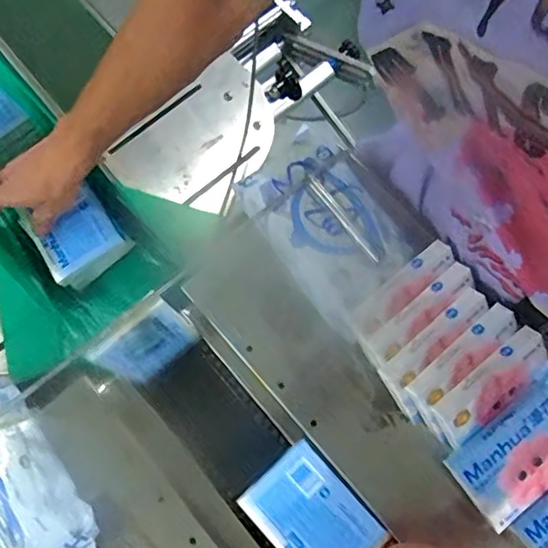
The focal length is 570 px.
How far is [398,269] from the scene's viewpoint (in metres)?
0.518

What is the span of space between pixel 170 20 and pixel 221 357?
36.5cm

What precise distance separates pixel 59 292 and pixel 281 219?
29.0 centimetres

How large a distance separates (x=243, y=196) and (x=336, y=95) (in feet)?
1.515

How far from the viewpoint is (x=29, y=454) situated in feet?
1.746

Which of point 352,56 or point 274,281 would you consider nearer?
point 274,281

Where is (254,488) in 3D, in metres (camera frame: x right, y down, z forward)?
(-0.019, 0.213, 0.562)

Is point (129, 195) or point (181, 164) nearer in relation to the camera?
point (129, 195)

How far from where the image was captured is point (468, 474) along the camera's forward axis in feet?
1.634

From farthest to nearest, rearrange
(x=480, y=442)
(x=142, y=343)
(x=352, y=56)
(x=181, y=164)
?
(x=352, y=56) → (x=181, y=164) → (x=142, y=343) → (x=480, y=442)

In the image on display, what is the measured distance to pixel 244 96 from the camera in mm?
755

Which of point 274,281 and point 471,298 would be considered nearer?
point 471,298

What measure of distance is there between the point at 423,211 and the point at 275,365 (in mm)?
215

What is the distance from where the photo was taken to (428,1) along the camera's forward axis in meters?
0.329

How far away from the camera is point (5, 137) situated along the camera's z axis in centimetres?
71.3

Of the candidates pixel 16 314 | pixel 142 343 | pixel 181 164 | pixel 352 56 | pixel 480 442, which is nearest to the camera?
pixel 480 442

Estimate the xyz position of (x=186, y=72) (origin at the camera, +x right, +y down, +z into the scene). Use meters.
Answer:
(-0.078, -0.180, 0.504)

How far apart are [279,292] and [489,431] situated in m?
0.243

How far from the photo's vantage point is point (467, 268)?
1.695 feet

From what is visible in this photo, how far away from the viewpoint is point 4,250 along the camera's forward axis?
658 millimetres

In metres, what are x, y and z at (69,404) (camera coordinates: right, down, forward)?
(-0.237, 0.151, 0.655)

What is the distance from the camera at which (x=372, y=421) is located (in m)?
0.573

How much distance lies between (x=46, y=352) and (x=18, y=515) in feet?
0.639
